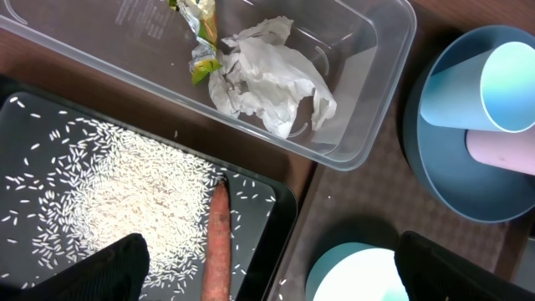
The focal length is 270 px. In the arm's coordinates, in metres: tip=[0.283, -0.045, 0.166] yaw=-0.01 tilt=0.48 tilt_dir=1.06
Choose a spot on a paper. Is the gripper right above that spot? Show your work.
Paper: pixel (268, 76)
Where the gripper would land: (224, 179)
Error right in the image ~ 0.029 m
Error up in the image ~ 0.088 m
Image right, in the arm's axes = (cos(yaw), sin(yaw)) = (cos(-0.01), sin(-0.01)) = (1.000, -0.010)
Image up, in the arm's axes = (-sin(yaw), cos(yaw)) = (0.010, 1.000)
Move = error right * image right + error up * image up = 0.029 * (1.000, -0.010) + 0.088 * (0.010, 1.000) = (0.030, 0.088) m
Goal = tip + move = (0.283, -0.045) + (0.030, 0.088) = (0.313, 0.043) m
Length of the move = sqrt(0.030**2 + 0.088**2) = 0.093 m
Lined up (within 0.02 m)? 0.093 >= 0.02, so no
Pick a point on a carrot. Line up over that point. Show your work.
Carrot: pixel (216, 281)
Where the gripper would land: (224, 179)
Error right in the image ~ -0.008 m
Error up in the image ~ -0.090 m
Image right, in the arm's axes = (cos(yaw), sin(yaw)) = (cos(-0.01), sin(-0.01)) = (1.000, -0.010)
Image up, in the arm's axes = (-sin(yaw), cos(yaw)) = (0.010, 1.000)
Move = error right * image right + error up * image up = -0.008 * (1.000, -0.010) + (-0.090) * (0.010, 1.000) = (-0.009, -0.090) m
Goal = tip + move = (0.283, -0.045) + (-0.009, -0.090) = (0.274, -0.135) m
Length of the move = sqrt((-0.009)**2 + (-0.090)**2) = 0.090 m
Already lined up (within 0.02 m)? 0.090 >= 0.02, so no
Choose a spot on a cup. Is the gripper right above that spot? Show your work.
Cup: pixel (478, 95)
Where the gripper would land: (224, 179)
Error right in the image ~ 0.207 m
Error up in the image ~ 0.079 m
Image right, in the arm's axes = (cos(yaw), sin(yaw)) = (cos(-0.01), sin(-0.01)) = (1.000, -0.010)
Image up, in the arm's axes = (-sin(yaw), cos(yaw)) = (0.010, 1.000)
Move = error right * image right + error up * image up = 0.207 * (1.000, -0.010) + 0.079 * (0.010, 1.000) = (0.208, 0.077) m
Goal = tip + move = (0.283, -0.045) + (0.208, 0.077) = (0.491, 0.032) m
Length of the move = sqrt(0.208**2 + 0.077**2) = 0.222 m
Lined up (within 0.02 m)? 0.222 >= 0.02, so no
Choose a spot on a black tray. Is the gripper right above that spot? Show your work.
Black tray: pixel (264, 232)
Where the gripper would land: (224, 179)
Error right in the image ~ 0.042 m
Error up in the image ~ -0.056 m
Image right, in the arm's axes = (cos(yaw), sin(yaw)) = (cos(-0.01), sin(-0.01)) = (1.000, -0.010)
Image up, in the arm's axes = (-sin(yaw), cos(yaw)) = (0.010, 1.000)
Move = error right * image right + error up * image up = 0.042 * (1.000, -0.010) + (-0.056) * (0.010, 1.000) = (0.041, -0.056) m
Goal = tip + move = (0.283, -0.045) + (0.041, -0.056) = (0.324, -0.101) m
Length of the move = sqrt(0.041**2 + (-0.056)**2) = 0.069 m
Lined up (within 0.02 m)? 0.069 >= 0.02, so no
